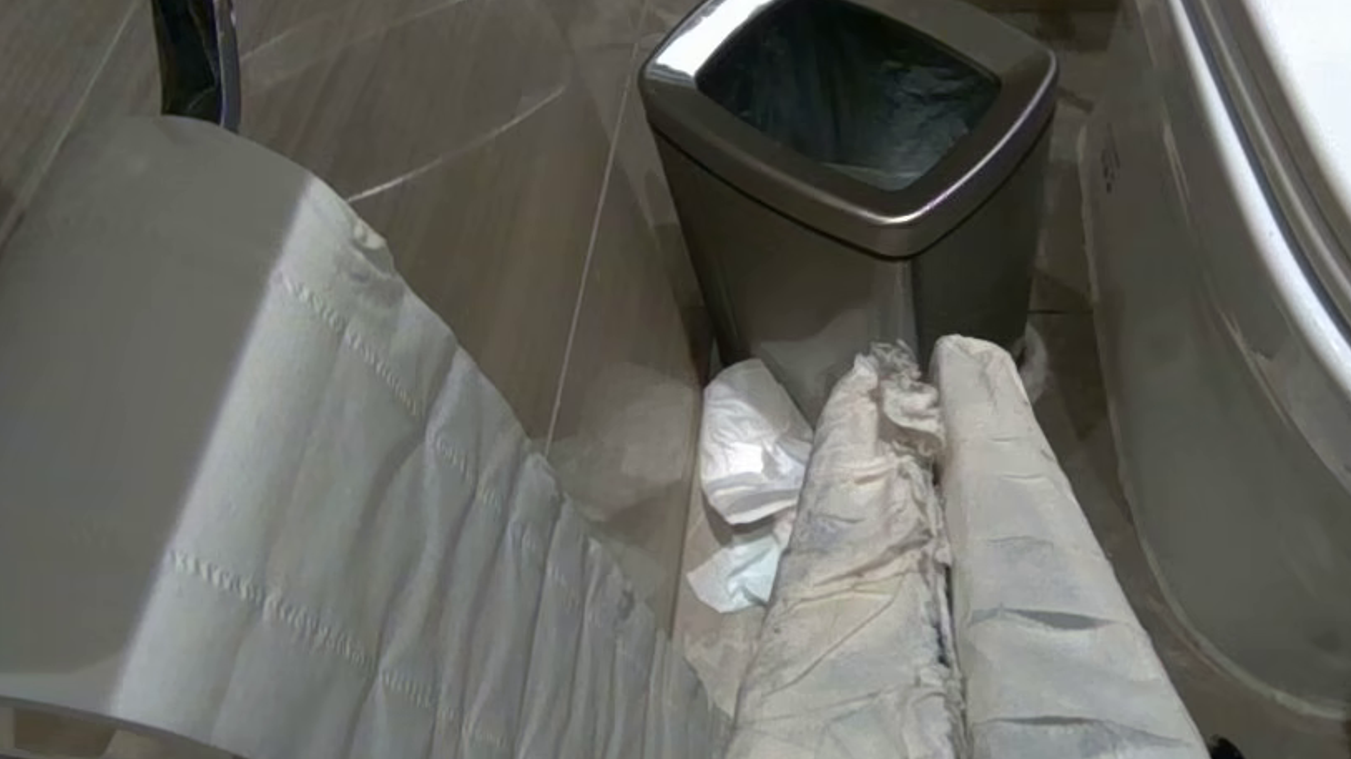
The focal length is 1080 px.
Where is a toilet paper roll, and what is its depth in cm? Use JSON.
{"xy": [85, 411], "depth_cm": 16.8}
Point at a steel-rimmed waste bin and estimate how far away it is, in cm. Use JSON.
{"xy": [846, 132], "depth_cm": 75.1}
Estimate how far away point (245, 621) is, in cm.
17.8
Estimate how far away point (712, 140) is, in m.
0.628
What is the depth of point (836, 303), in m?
0.677
